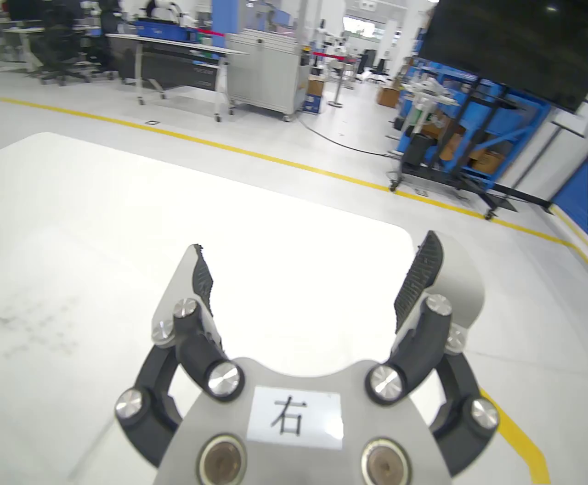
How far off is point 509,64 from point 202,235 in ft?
7.044

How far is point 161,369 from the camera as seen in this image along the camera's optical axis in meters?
0.069

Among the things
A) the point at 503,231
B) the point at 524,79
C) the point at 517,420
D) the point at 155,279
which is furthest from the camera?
the point at 503,231

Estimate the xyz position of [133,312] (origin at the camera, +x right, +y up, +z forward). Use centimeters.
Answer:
(-21.0, -11.0, 27.0)

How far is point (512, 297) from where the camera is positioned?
4.095 feet

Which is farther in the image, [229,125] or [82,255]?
[229,125]

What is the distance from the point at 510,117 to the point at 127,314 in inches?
115.68

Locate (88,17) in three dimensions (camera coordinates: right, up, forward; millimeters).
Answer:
(-3061, 3064, 2754)

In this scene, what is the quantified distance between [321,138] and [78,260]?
9.721 feet

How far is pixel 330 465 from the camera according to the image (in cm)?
4.2

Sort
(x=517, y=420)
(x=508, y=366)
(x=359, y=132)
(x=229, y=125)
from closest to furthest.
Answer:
(x=517, y=420) < (x=508, y=366) < (x=229, y=125) < (x=359, y=132)

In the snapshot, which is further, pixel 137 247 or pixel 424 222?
pixel 424 222

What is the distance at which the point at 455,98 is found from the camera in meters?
2.268

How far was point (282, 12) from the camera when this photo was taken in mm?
2765

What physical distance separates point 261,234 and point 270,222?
0.036 meters

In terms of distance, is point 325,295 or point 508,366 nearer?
point 325,295

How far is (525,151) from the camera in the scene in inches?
81.30

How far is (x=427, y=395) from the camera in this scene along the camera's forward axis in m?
0.256

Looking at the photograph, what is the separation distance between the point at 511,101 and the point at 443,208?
1.072 m

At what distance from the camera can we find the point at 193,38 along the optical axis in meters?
2.541

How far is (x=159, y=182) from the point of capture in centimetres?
47.1

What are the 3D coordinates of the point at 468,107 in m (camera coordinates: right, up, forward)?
(1.537, 1.080, 1.900)

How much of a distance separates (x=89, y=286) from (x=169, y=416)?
1.090 ft
